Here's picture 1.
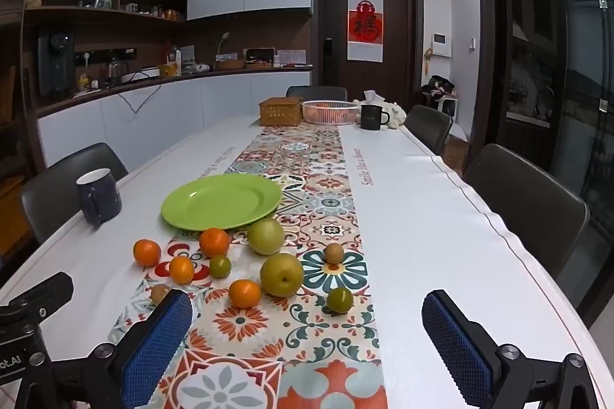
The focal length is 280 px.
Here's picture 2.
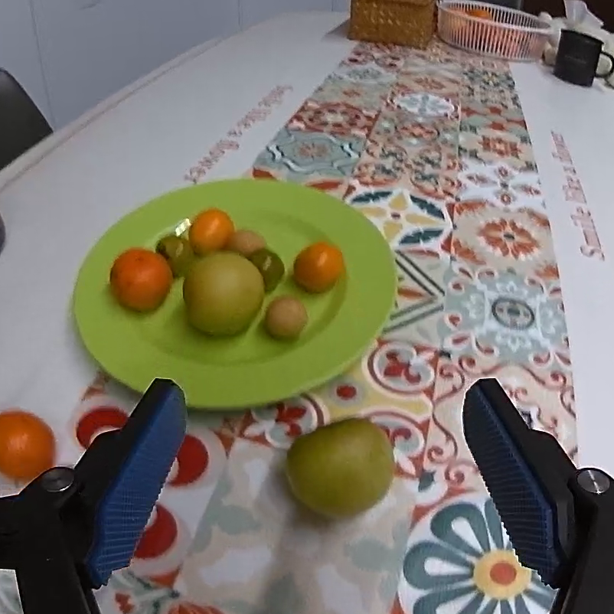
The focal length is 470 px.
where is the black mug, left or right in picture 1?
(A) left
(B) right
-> A
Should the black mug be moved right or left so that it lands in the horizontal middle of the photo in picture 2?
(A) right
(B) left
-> B
